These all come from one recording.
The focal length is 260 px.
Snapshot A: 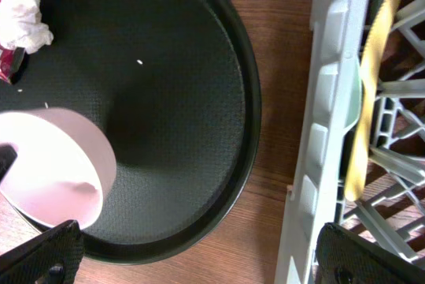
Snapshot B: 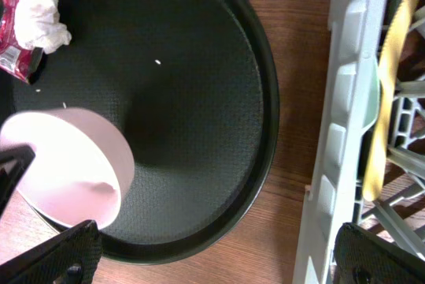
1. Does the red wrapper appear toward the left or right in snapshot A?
Left
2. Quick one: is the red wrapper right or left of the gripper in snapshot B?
Left
